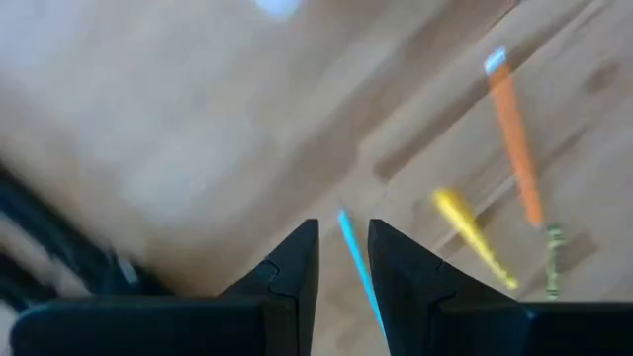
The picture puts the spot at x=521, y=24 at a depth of 28.4 cm.
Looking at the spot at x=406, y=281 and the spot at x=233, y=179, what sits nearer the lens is the spot at x=406, y=281.
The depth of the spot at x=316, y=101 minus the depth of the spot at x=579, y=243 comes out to -6.0 cm.
